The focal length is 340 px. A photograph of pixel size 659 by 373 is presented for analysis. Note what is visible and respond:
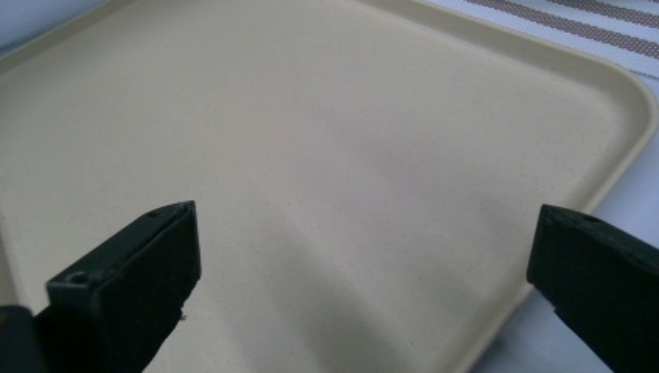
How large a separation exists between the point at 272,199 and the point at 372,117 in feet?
0.216

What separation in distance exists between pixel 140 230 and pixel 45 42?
313mm

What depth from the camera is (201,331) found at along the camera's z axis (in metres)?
0.132

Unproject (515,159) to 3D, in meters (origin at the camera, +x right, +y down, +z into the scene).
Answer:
(0.080, -0.012, 0.145)

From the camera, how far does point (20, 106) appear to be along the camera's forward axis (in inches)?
9.69

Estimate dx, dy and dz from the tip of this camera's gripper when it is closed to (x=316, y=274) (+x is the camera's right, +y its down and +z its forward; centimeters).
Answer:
(-1.4, 2.9, 2.3)

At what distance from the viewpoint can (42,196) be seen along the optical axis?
0.190 meters

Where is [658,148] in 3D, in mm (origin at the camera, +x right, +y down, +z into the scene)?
(136, -16, 139)

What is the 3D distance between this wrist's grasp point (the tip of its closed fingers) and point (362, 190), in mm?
40

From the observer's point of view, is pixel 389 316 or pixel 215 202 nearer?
pixel 389 316

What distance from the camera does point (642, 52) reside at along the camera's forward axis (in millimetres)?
166

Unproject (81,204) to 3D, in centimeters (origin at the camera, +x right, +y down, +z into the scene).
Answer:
(-13.3, 1.0, 18.0)

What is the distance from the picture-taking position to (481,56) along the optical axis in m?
0.181

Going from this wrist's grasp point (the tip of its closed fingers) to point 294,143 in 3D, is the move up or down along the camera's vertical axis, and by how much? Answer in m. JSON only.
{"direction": "up", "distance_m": 0.028}

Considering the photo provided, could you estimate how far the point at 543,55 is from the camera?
0.164 meters

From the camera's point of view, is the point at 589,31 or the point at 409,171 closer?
the point at 409,171

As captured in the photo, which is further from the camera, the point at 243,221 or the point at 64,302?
the point at 243,221

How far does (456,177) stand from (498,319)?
60mm

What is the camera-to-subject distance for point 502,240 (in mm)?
129

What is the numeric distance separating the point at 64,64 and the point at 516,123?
326 mm

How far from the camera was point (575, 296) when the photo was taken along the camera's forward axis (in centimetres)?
7.4

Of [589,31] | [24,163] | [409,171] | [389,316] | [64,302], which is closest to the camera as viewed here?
[64,302]

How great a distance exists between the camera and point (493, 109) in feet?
0.529

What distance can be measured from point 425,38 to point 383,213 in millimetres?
118

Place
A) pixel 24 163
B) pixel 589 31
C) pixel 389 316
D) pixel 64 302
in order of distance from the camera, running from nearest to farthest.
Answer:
pixel 64 302 → pixel 389 316 → pixel 589 31 → pixel 24 163

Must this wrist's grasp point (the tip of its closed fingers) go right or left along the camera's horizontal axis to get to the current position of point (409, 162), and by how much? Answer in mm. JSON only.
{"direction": "right", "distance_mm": 28}
